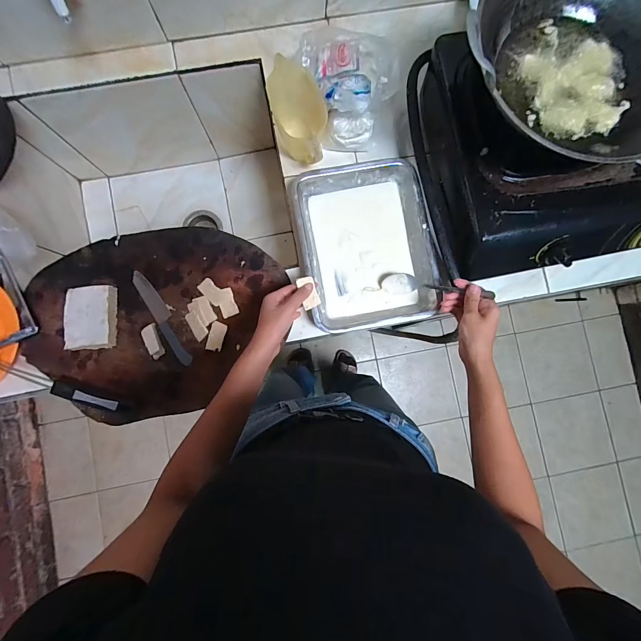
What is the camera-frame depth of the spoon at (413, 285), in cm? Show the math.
Edge pixels: (380, 287), (493, 292)
Actual size parallel to the image plane ~ 18.9 cm
Size in pixels = sqrt((493 - 380)**2 + (292 - 287)**2) = 113 px
Focal length ~ 330 px
Distance from the camera = focal length * actual size / size in pixels = 330 * 18.9 / 113 = 55.2 cm
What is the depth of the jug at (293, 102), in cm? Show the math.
Edge pixels: (279, 53), (310, 165)
Actual size parallel to the image plane ~ 20.0 cm
Size in pixels = sqrt((310 - 279)**2 + (165 - 53)**2) = 116 px
Distance from the camera = focal length * actual size / size in pixels = 330 * 20.0 / 116 = 56.9 cm
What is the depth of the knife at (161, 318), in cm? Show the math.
Edge pixels: (137, 270), (189, 365)
Actual size parallel to the image plane ~ 17.8 cm
Size in pixels = sqrt((189 - 137)**2 + (365 - 270)**2) = 108 px
Distance from the camera = focal length * actual size / size in pixels = 330 * 17.8 / 108 = 54.4 cm
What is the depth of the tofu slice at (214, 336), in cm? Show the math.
Edge pixels: (220, 322), (211, 351)
Actual size parallel to the image plane ~ 5.0 cm
Size in pixels = sqrt((220 - 211)**2 + (351 - 322)**2) = 30 px
Distance from the camera = focal length * actual size / size in pixels = 330 * 5.0 / 30 = 55.0 cm
